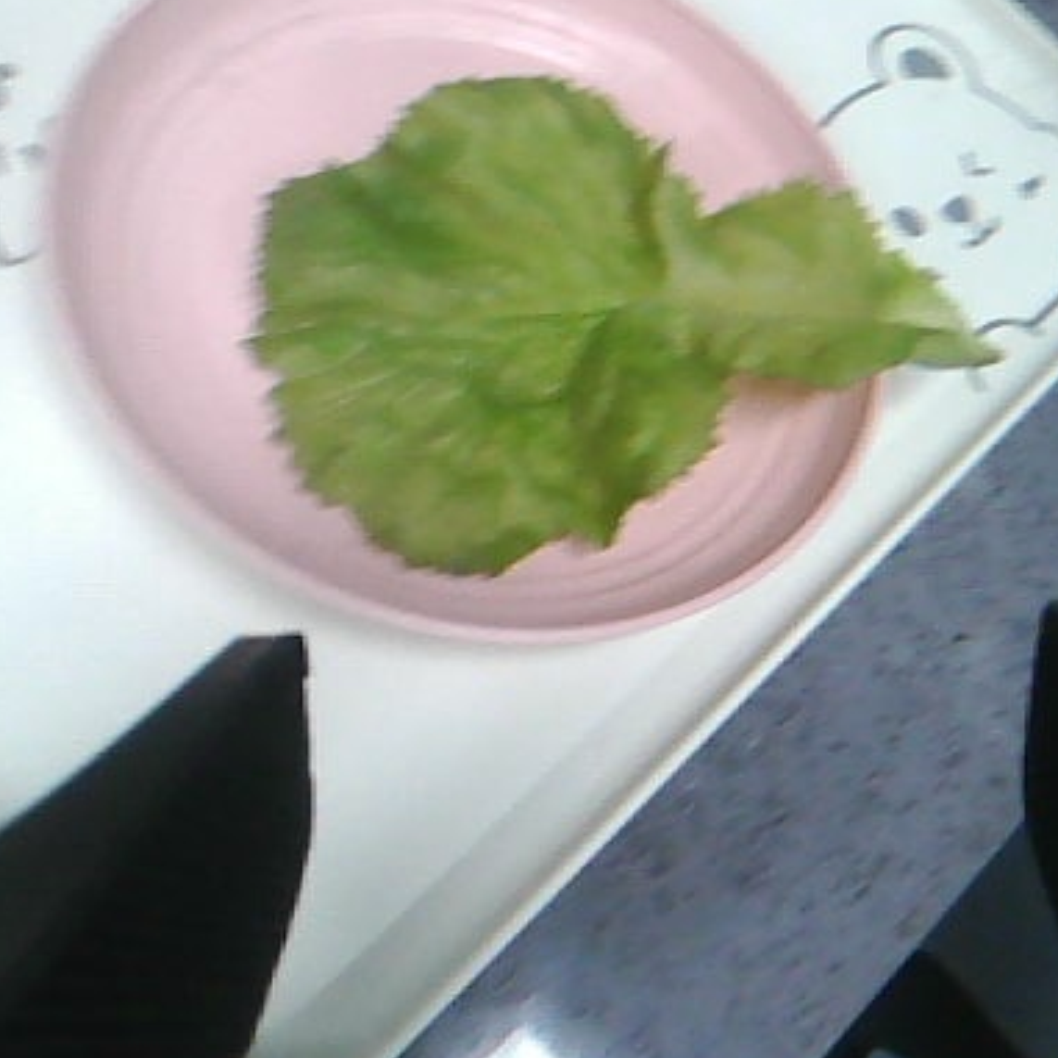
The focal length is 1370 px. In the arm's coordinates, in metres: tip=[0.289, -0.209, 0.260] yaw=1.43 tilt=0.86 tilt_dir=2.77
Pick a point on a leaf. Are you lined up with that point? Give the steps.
Leaf: at (504, 312)
Going straight down, the gripper lands at: (400, 891)
Gap right in the picture ≈ 0.010 m
Gap up in the picture ≈ 0.126 m
Picture right, in the arm's axes = (cos(yaw), sin(yaw)) = (cos(1.43), sin(1.43)) = (0.140, 0.990)
Picture up, in the arm's axes = (-sin(yaw), cos(yaw)) = (-0.990, 0.140)
Move = gap right × picture right + gap up × picture up = 0.010 × (0.140, 0.990) + 0.126 × (-0.990, 0.140) = (-0.123, 0.028) m
New position = tip + move = (0.289, -0.209) + (-0.123, 0.028) = (0.166, -0.181) m
Length of the move = √((-0.123)² + 0.028²) = 0.126 m
Lined up (within 0.02 m)? 0.126 ≥ 0.02, so no
